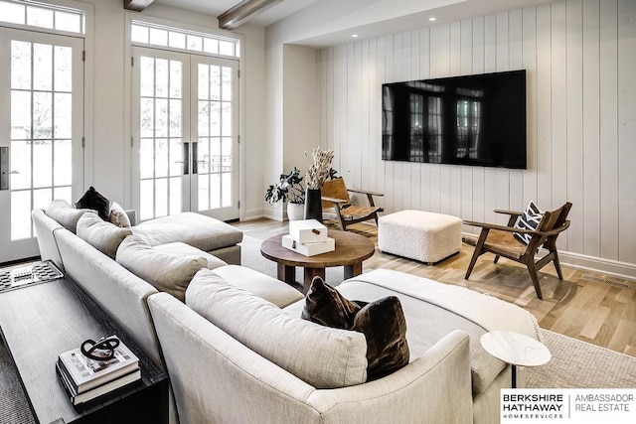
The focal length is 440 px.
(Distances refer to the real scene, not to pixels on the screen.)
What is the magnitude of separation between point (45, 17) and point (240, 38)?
7.89ft

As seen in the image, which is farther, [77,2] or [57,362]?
[77,2]

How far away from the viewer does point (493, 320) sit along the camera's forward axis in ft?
6.59

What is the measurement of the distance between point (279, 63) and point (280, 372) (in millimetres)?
5677

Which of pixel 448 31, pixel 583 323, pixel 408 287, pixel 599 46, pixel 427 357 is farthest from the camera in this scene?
pixel 448 31

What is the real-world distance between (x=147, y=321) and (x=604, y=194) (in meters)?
4.10

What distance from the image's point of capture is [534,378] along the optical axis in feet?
7.63

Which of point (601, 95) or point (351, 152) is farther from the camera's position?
point (351, 152)

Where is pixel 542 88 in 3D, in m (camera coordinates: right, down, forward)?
(2.20, -1.21, 4.31)

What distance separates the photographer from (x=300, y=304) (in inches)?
85.8

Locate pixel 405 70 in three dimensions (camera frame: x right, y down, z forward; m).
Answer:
(1.08, -1.74, 5.41)

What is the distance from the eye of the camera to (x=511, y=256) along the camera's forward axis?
3564 mm

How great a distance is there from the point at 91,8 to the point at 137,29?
1.83ft

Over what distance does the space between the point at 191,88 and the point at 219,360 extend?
4.99 metres

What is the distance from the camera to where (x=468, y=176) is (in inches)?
196

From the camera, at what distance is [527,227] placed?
12.4 ft

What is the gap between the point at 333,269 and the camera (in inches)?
166

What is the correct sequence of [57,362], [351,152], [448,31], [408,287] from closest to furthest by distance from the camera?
[57,362]
[408,287]
[448,31]
[351,152]

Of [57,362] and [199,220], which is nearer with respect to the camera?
[57,362]

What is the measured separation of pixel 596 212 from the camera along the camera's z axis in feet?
13.5

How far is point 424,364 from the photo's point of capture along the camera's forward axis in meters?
1.25

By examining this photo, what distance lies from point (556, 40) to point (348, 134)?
2.81 meters

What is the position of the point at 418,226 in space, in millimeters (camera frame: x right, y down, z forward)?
(997, 147, 4344)
